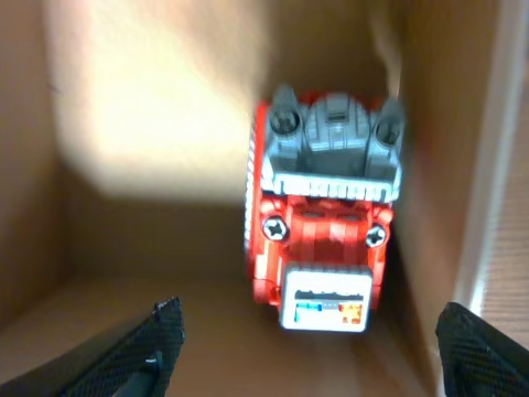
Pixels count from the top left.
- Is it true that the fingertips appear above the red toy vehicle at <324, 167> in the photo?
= No
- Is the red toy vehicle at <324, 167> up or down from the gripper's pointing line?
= Up
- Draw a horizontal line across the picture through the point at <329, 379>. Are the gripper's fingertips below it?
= No
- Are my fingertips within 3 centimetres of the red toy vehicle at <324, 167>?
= No
